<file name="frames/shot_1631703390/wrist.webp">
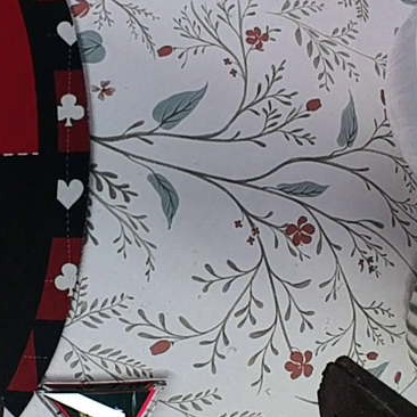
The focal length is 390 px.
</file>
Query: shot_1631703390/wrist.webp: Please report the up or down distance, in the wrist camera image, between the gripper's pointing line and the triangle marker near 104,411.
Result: 9.6 cm down.
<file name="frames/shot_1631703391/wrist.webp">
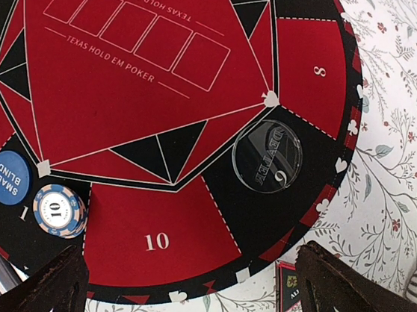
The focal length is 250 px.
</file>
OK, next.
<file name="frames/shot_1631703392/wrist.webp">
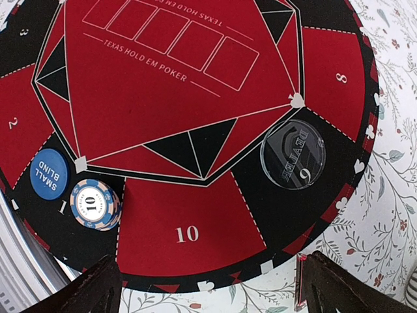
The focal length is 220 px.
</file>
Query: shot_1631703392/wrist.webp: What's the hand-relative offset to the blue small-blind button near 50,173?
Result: 14.7 cm to the left, 0.0 cm up and 8.3 cm forward.
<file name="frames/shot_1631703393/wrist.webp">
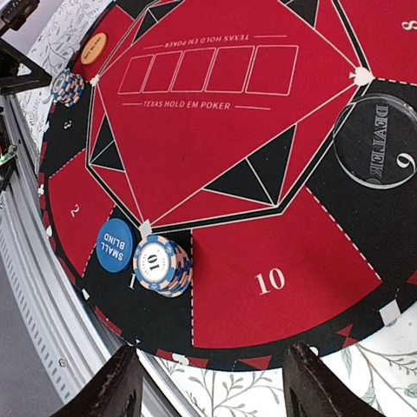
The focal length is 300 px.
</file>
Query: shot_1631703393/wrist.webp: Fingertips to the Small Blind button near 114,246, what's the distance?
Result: 17.7 cm.
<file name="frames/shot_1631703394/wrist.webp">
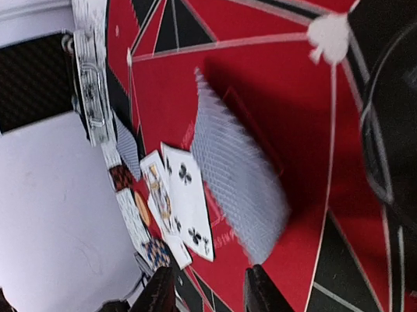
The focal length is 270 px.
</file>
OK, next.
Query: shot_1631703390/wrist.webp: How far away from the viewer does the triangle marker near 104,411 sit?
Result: 18.1 cm.
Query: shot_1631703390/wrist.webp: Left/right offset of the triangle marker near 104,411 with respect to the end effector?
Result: 2.8 cm to the left.
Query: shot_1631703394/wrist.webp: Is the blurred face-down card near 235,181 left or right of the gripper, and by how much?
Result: 1.3 cm to the right.
